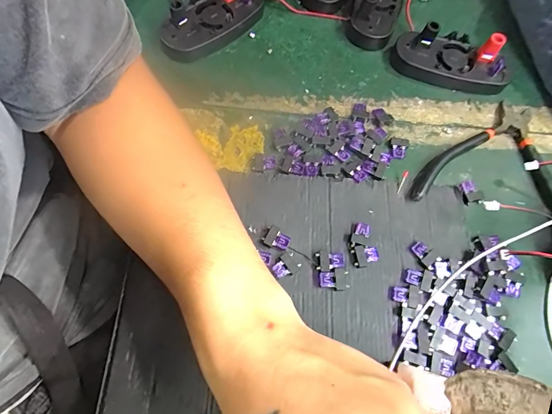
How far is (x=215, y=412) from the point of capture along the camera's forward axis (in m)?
0.23

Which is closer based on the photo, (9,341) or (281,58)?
(9,341)

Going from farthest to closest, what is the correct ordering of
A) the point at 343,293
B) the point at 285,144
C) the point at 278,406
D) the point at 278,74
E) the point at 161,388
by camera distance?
1. the point at 278,74
2. the point at 285,144
3. the point at 343,293
4. the point at 161,388
5. the point at 278,406

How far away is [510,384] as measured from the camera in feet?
0.53

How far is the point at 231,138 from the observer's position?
0.31 metres

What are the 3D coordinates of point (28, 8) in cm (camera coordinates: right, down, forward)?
(-11.9, -9.6, 17.4)

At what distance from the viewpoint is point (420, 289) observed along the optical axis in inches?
10.53

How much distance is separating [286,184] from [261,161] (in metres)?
0.03

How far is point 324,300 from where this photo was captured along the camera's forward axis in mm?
266

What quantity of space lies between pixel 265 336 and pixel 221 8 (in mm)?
322

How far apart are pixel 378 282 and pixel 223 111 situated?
0.20 meters

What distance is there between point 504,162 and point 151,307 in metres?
0.33

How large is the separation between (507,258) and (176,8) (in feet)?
1.15

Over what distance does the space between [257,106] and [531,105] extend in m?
0.27

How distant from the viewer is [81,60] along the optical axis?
209mm

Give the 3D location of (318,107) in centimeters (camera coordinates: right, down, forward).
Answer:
(4.0, -9.2, 33.4)

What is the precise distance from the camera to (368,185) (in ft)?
0.99

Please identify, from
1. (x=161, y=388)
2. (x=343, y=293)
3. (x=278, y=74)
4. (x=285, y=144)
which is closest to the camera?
(x=161, y=388)

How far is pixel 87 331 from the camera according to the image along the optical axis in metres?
0.32

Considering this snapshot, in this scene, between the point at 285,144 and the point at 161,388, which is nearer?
the point at 161,388

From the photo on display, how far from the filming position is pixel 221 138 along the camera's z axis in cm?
31.4

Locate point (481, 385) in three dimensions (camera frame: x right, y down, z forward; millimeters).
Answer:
(102, 89, 179)

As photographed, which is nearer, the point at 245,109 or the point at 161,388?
the point at 161,388
